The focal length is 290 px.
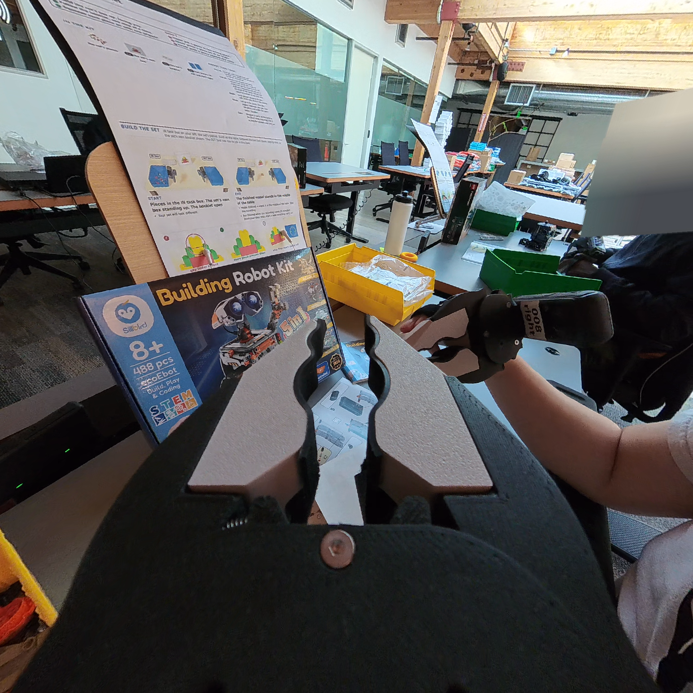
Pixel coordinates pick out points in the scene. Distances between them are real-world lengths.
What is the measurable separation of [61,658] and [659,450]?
49.9cm

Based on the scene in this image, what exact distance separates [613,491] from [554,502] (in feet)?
1.474

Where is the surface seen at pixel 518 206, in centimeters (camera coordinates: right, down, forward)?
(90.9, -74.2, 153.9)

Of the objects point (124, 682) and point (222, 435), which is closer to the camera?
point (124, 682)

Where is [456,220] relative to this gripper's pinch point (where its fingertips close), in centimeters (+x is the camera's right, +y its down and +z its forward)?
(49.7, -55.7, 116.5)

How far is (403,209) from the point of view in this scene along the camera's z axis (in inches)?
40.85

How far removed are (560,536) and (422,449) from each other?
2.9 cm

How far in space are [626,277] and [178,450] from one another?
138.4cm

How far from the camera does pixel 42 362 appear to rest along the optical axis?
4.696ft

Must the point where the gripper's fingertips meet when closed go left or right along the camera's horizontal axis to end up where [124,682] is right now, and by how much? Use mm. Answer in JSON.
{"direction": "left", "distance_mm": 28}

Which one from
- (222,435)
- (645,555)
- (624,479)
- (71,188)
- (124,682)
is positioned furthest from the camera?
(71,188)

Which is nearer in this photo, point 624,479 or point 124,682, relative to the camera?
point 124,682

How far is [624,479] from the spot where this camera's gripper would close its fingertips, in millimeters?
434

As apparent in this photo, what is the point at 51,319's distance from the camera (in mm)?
1706

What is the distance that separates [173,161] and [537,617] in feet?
1.707

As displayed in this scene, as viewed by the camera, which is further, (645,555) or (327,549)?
(645,555)

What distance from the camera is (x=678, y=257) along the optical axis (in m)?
0.881

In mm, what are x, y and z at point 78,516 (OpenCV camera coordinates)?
(-302, 192, 328)

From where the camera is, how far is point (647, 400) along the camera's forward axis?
109.7 centimetres

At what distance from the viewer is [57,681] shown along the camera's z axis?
0.040 metres

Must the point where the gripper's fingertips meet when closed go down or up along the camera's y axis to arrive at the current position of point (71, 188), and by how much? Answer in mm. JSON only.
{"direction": "up", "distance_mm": 624}

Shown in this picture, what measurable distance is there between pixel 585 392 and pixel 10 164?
9.021 feet

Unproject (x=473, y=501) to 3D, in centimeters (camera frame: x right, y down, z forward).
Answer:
(2.7, 3.2, 6.1)

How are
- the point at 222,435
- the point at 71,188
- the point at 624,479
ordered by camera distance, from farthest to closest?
the point at 71,188 → the point at 624,479 → the point at 222,435

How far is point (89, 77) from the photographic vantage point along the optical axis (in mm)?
321

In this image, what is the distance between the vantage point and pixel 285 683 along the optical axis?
0.123 ft

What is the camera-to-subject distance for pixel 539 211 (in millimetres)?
1857
